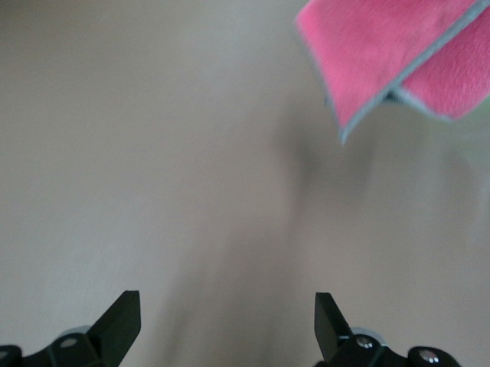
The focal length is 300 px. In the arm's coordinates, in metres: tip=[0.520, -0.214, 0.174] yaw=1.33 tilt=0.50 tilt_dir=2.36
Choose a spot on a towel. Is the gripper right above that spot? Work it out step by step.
Towel: at (383, 54)
Spot straight below the gripper: (195, 295)
Offset right in the picture ≈ 0.086 m
Offset up in the picture ≈ 0.142 m
Picture right, in the arm's axes = (cos(yaw), sin(yaw)) = (cos(1.33), sin(1.33)) = (0.238, 0.971)
Picture up, in the arm's axes = (-sin(yaw), cos(yaw)) = (-0.971, 0.238)
Move = offset right × picture right + offset up × picture up = 0.086 × (0.238, 0.971) + 0.142 × (-0.971, 0.238) = (-0.117, 0.117) m
Target = tip + move = (0.520, -0.214) + (-0.117, 0.117) = (0.403, -0.097) m
Length of the move = √((-0.117)² + 0.117²) = 0.165 m
Lined up (within 0.02 m)? 0.165 ≥ 0.02, so no
